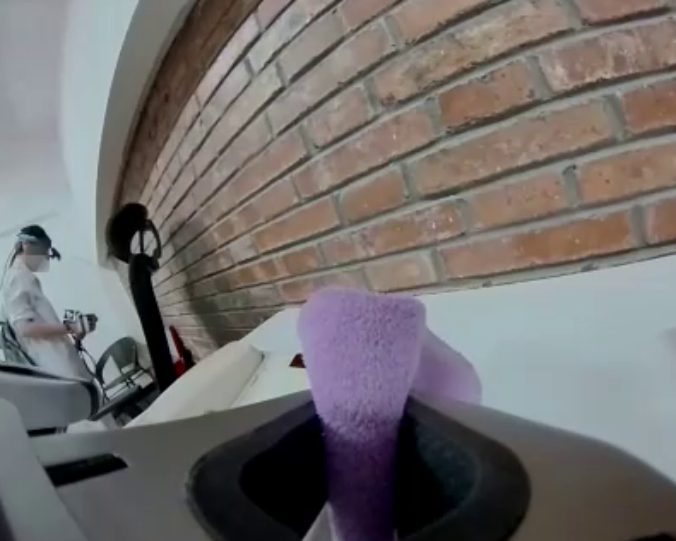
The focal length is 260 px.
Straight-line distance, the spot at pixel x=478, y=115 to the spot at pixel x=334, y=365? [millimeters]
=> Just about 288 millimeters.
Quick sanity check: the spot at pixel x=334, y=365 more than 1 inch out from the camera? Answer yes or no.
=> Yes.
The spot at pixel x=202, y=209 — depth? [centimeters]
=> About 63.0 centimeters from the camera.
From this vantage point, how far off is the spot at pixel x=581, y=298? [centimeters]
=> Around 18.8 centimeters.
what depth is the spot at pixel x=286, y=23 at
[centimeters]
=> Looks like 29.7 centimeters.
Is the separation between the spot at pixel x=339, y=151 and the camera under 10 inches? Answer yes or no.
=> No.
